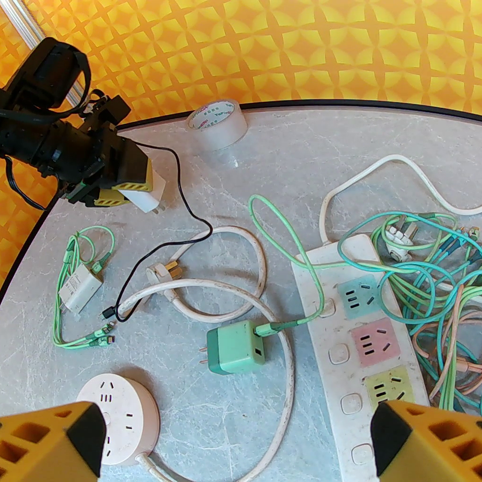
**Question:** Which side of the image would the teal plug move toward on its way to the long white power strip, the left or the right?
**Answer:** Right

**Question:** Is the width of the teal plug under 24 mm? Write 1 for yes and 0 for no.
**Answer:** 0

